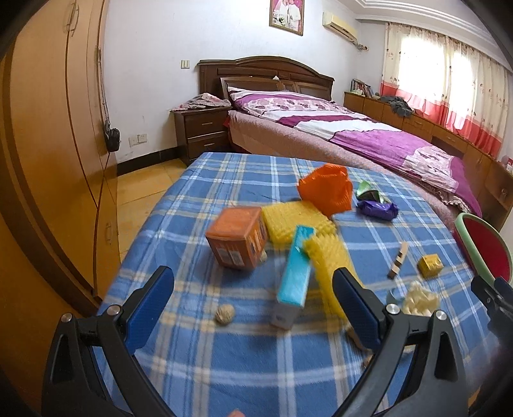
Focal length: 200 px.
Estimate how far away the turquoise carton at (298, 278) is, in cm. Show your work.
True span ≈ 2.1 cm
Edge pixels: (282, 274), (309, 281)
Apparent span = sqrt((309 - 282)^2 + (281 - 274)^2) = 28 px
Distance from the camera = focal length * true span / apparent span = 200 * 2.1 / 28 = 15.0 cm
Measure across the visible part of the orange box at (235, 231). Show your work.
True span ≈ 6.7 cm
Edge pixels: (232, 207), (241, 269)
Apparent span = sqrt((241 - 232)^2 + (269 - 207)^2) = 63 px
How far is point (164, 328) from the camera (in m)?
0.14
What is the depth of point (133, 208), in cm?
119.1
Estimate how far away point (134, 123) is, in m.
1.42
